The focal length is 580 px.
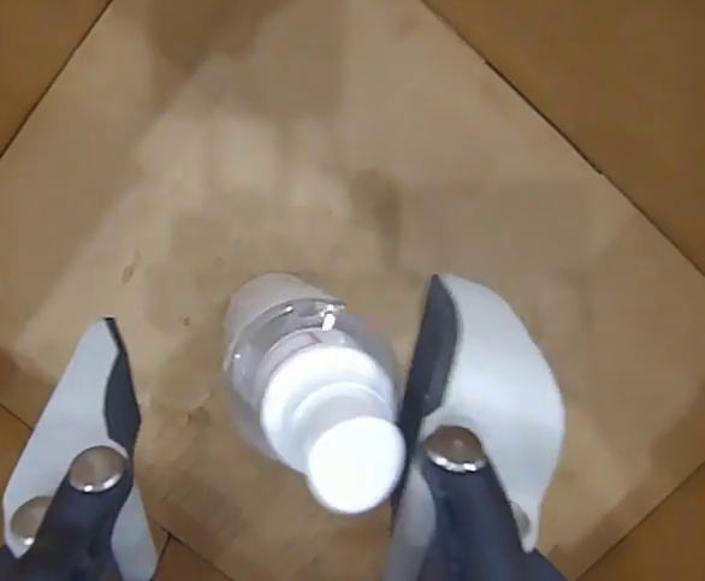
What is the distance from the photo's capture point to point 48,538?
0.073 meters

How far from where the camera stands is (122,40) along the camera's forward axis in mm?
196

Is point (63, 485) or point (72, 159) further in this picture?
point (72, 159)

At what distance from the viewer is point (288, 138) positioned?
8.29 inches

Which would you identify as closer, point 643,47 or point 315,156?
point 643,47

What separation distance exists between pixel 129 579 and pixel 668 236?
213 mm

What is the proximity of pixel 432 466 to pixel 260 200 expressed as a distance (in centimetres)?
15.0

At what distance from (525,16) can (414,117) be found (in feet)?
0.194

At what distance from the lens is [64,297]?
214 millimetres

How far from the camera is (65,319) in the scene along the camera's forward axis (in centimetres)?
21.6

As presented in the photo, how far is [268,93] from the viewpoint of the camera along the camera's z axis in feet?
0.679

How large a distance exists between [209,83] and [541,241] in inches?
5.35

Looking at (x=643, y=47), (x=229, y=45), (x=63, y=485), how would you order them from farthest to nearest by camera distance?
(x=229, y=45), (x=643, y=47), (x=63, y=485)

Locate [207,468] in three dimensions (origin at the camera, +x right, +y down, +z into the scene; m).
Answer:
(-0.058, 0.074, 0.232)

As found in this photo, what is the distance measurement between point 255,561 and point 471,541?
0.628 ft

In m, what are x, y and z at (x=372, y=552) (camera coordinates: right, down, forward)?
(0.008, 0.111, 0.242)

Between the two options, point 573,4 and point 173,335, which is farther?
point 173,335

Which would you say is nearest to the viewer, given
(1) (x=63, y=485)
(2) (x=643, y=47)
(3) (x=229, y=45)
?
(1) (x=63, y=485)

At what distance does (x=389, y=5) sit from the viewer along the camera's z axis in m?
0.202

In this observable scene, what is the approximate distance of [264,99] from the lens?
207mm

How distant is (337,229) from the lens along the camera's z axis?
218 mm

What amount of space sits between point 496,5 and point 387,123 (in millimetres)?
58

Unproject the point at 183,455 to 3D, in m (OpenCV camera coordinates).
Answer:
(-0.068, 0.068, 0.230)
